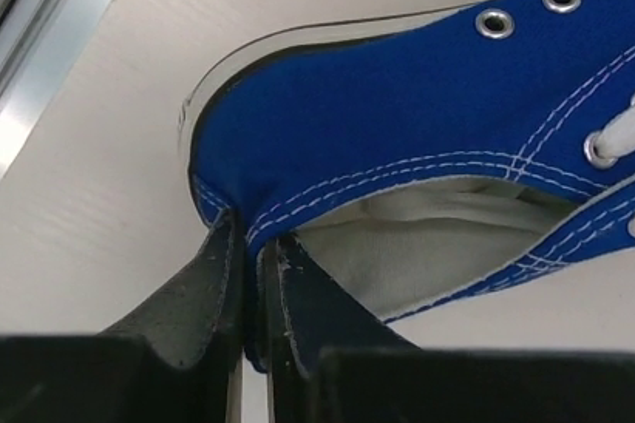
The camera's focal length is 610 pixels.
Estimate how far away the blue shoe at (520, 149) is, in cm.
15.1
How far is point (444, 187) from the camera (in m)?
0.156
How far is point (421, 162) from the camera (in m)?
0.140
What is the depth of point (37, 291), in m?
0.291
